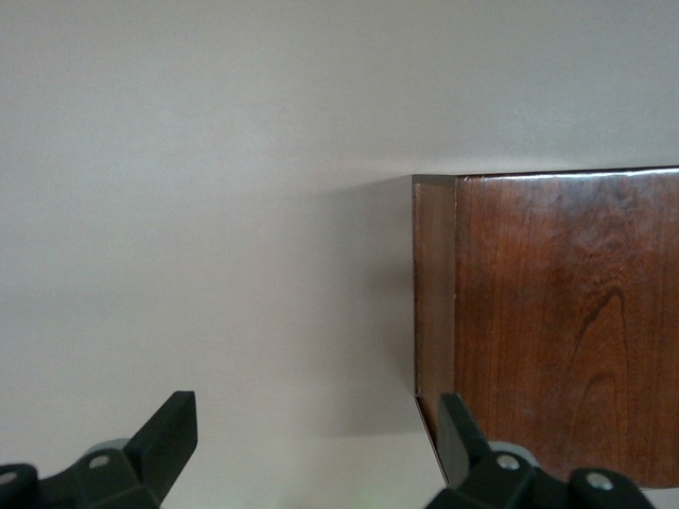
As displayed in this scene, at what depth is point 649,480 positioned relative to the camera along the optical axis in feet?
1.436

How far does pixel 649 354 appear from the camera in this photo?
41.0 centimetres

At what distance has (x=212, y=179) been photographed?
577 millimetres

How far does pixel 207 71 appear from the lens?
548 millimetres

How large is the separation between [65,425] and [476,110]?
78.6cm

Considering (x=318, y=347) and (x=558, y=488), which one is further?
(x=318, y=347)

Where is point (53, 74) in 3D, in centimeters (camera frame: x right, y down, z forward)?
(-38.7, -24.7, 54.5)

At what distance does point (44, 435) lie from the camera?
2.126 ft

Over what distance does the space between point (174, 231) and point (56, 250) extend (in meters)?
0.175

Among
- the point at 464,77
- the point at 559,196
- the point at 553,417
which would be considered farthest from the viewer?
the point at 464,77

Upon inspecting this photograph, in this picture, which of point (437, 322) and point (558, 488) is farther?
point (437, 322)

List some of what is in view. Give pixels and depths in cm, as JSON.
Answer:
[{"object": "box", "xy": [562, 318], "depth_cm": 40.1}]

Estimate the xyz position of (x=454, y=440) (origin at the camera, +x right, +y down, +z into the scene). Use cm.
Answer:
(3.5, 5.6, 12.6)

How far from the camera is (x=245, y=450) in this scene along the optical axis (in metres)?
0.661

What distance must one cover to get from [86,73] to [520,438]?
2.282ft

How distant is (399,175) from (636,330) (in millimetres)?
334

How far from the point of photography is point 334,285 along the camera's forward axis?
0.611 metres

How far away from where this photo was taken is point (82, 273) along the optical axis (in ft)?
1.965
